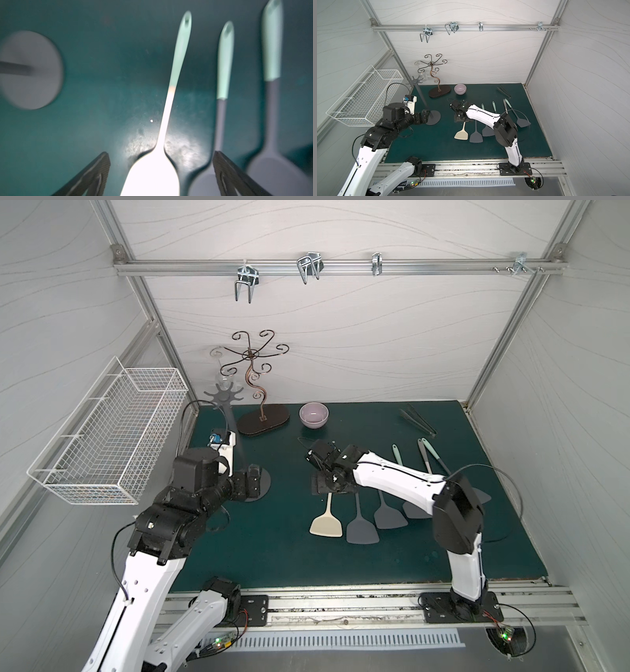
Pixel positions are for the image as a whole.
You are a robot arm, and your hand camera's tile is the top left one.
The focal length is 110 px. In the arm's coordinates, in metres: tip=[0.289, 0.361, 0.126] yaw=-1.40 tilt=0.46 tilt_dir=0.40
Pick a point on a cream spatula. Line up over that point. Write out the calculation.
Cream spatula: at (162, 128)
Spot straight below the gripper: (167, 124)
Gap right in the image ≈ -0.008 m
Gap up in the image ≈ -0.008 m
Image right, in the arm's axes = (cos(yaw), sin(yaw)) = (cos(-1.40), sin(-1.40)) = (0.170, -0.985)
Image up, in the arm's axes = (-sin(yaw), cos(yaw)) = (0.985, 0.170)
Move = gap right × image right + gap up × image up = -0.008 × (0.170, -0.985) + (-0.008) × (0.985, 0.170) = (-0.009, 0.007) m
Goal = tip + move = (0.289, 0.361) + (-0.009, 0.007) = (0.280, 0.368) m
Distance to move = √((-0.009)² + 0.007²) = 0.011 m
Already lined up (within 0.02 m)? 0.011 < 0.02, so yes
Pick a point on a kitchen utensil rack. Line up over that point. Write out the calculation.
Kitchen utensil rack: at (30, 69)
Spot straight below the gripper: (167, 124)
Gap right in the image ≈ -0.272 m
Gap up in the image ≈ 0.094 m
Image right, in the arm's axes = (cos(yaw), sin(yaw)) = (cos(-1.40), sin(-1.40)) = (0.170, -0.985)
Image up, in the arm's axes = (-sin(yaw), cos(yaw)) = (0.985, 0.170)
Move = gap right × image right + gap up × image up = -0.272 × (0.170, -0.985) + 0.094 × (0.985, 0.170) = (0.046, 0.284) m
Goal = tip + move = (0.289, 0.361) + (0.046, 0.284) = (0.335, 0.645) m
Distance to move = √(0.046² + 0.284²) = 0.288 m
Already lined up (within 0.02 m)? 0.288 ≥ 0.02, so no
